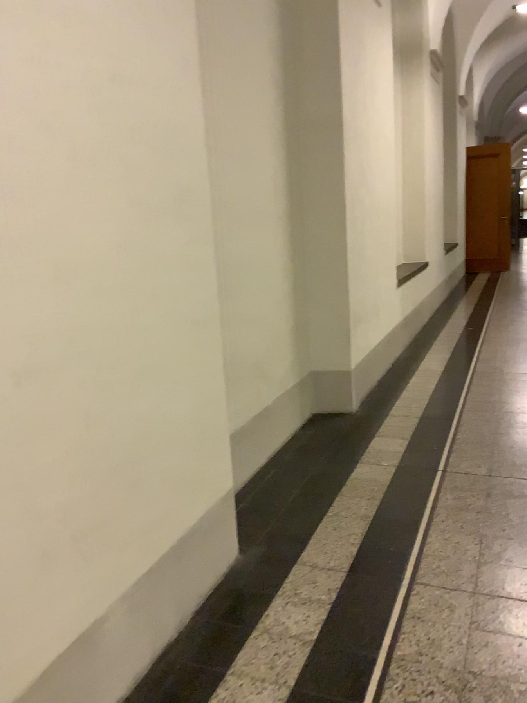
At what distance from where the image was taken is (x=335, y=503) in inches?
113

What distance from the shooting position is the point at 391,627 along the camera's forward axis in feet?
6.55

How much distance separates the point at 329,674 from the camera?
1.80 meters

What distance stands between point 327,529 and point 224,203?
1.53 m

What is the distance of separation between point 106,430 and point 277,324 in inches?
78.2

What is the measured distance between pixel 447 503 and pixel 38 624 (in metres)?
1.87

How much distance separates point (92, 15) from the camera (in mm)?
1560

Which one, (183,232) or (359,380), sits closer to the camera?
(183,232)

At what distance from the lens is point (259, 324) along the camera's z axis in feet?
10.9

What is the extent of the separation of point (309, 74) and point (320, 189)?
2.23ft

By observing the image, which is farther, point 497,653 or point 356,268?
point 356,268

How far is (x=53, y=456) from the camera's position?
1486mm

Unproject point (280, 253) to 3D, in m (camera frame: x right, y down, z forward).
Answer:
(0.10, -0.57, 3.59)

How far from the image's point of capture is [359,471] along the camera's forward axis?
3.19 m

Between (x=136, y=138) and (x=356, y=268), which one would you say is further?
(x=356, y=268)

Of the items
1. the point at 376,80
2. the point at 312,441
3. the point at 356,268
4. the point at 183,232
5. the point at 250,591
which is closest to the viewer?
the point at 183,232

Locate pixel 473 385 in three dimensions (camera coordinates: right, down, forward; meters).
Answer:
(1.50, 0.24, 4.44)

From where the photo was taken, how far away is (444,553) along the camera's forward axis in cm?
238

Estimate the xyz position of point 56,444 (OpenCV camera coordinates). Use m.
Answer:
(-0.49, 0.22, 1.49)

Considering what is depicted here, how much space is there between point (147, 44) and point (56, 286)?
0.83 meters

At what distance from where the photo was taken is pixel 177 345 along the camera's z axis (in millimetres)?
2023

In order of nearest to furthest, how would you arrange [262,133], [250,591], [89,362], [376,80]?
1. [89,362]
2. [250,591]
3. [262,133]
4. [376,80]

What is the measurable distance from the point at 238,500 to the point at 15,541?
163 cm
